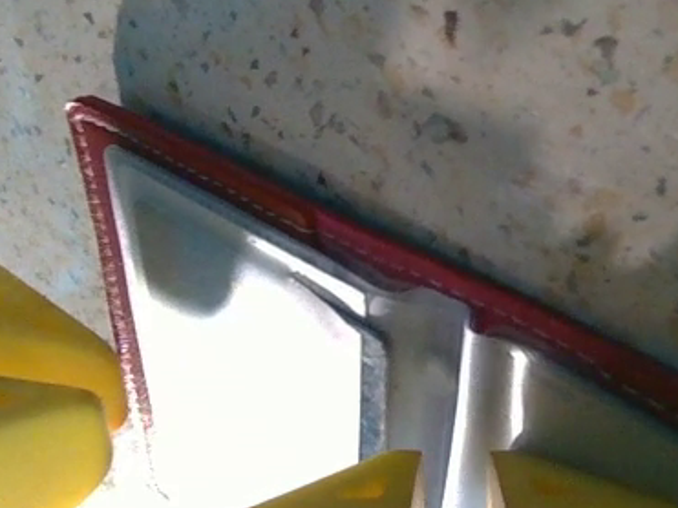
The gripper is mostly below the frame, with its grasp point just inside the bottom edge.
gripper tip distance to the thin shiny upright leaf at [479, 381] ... 17 mm.
